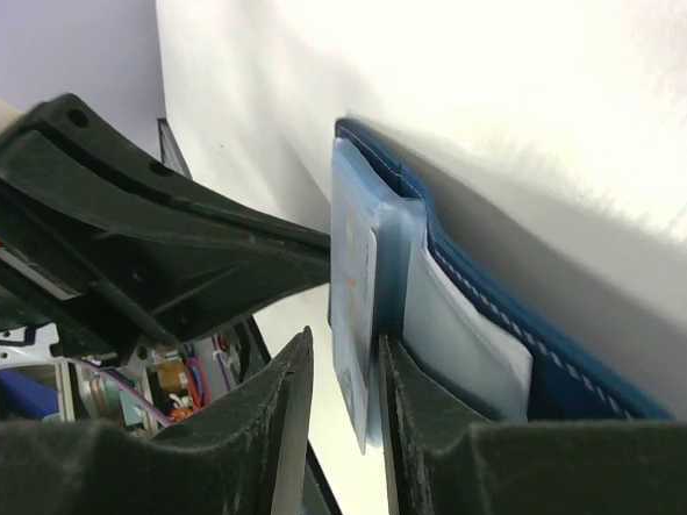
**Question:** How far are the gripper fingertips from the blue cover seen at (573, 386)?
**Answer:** 7.7cm

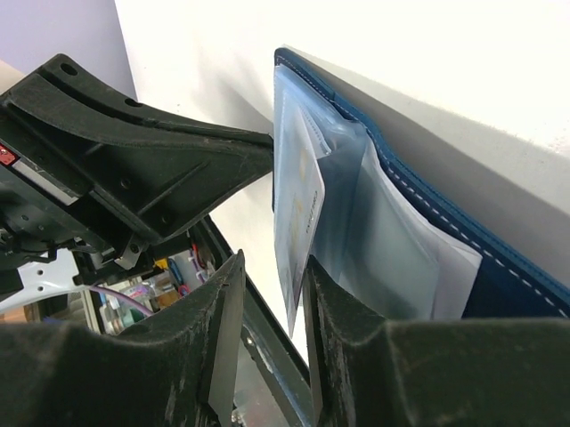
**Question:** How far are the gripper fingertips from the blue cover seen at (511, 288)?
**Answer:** 8.8cm

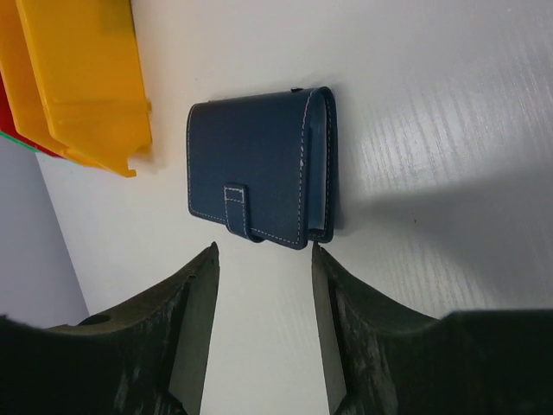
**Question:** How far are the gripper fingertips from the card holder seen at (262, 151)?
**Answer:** 5.5cm

